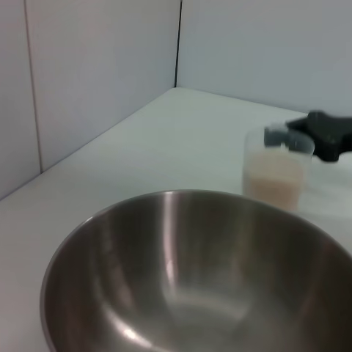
straight-line distance the cup at (277, 172) to the spot at pixel (210, 131): 245 mm
the spot at pixel (153, 286) / the spot at pixel (101, 176) distance: 216 mm
the cup at (277, 172) z distance from camera: 477 mm
straight-line distance the spot at pixel (134, 103) to the spot at pixel (199, 212): 382 mm
farther object (the spot at pixel (315, 47) | the spot at pixel (101, 176)): the spot at pixel (315, 47)
depth to the spot at pixel (91, 53): 584 mm
